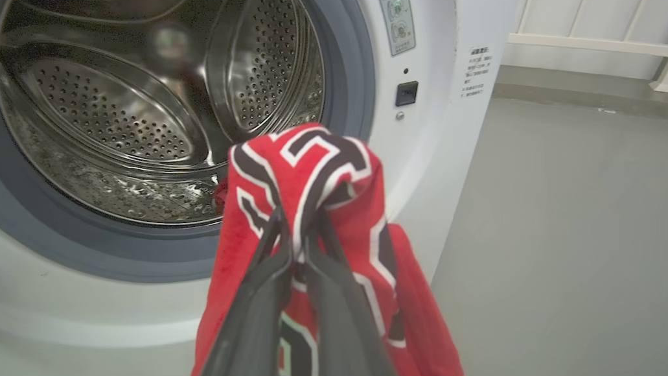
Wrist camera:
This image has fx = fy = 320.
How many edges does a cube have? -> 12 edges
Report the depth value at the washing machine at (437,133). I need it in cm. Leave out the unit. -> 35.2
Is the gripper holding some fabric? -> Yes, the gripper is holding some fabric.
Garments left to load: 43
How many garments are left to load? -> 43 garments
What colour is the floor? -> grey
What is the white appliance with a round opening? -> a washing machine
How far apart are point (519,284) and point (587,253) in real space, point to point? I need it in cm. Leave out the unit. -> 21.2
